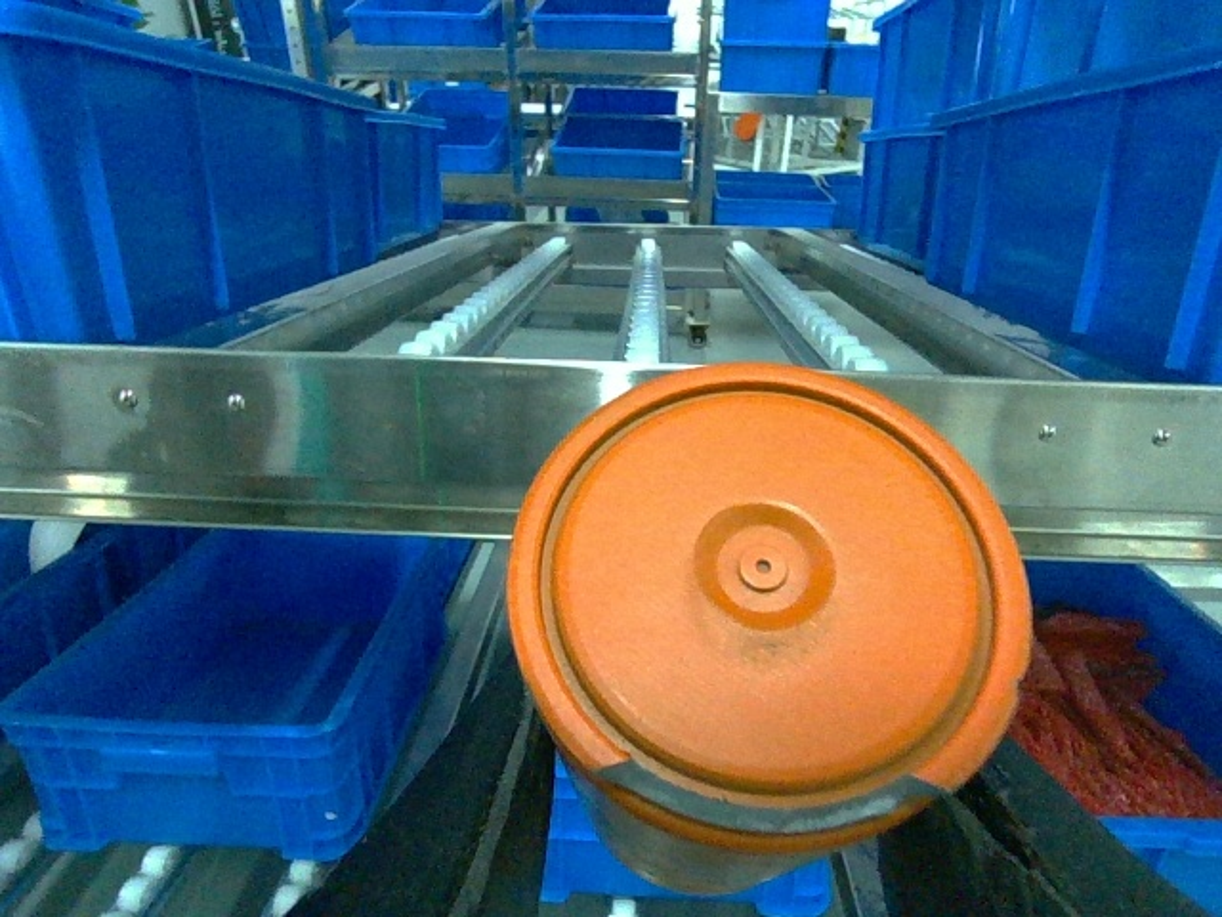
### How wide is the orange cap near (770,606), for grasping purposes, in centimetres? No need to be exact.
4 cm

